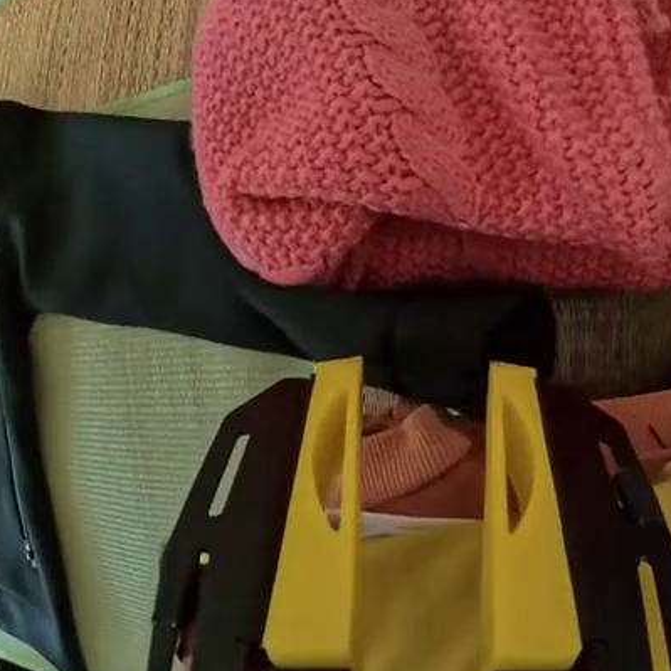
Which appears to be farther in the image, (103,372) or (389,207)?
(103,372)

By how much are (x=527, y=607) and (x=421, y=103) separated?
0.15m

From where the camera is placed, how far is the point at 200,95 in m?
0.18

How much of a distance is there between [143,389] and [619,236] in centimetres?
41.2

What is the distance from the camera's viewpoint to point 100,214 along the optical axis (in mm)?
418

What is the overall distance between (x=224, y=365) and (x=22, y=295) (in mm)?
257

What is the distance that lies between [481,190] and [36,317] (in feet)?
1.65

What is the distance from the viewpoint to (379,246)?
0.19 m

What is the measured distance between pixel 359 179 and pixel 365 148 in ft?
0.04

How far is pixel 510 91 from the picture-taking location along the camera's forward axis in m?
0.15

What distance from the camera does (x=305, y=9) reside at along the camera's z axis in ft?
0.50

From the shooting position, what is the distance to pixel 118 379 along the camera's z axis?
0.44m

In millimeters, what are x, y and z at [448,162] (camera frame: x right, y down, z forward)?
(37, -61, 156)

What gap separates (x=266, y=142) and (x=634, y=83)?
137 mm

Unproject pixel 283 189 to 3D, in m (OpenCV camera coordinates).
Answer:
(-0.020, -0.054, 0.172)

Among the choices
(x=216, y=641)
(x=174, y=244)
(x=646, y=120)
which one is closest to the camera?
(x=216, y=641)

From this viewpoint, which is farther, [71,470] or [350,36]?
[71,470]

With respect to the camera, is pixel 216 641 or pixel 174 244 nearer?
pixel 216 641

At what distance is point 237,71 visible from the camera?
0.17 meters

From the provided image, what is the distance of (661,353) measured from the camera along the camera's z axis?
265 mm

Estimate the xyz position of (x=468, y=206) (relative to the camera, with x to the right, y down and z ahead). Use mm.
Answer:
(46, -47, 162)

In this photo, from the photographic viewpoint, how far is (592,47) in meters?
0.14

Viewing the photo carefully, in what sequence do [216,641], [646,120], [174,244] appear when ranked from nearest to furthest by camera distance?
[216,641] < [646,120] < [174,244]
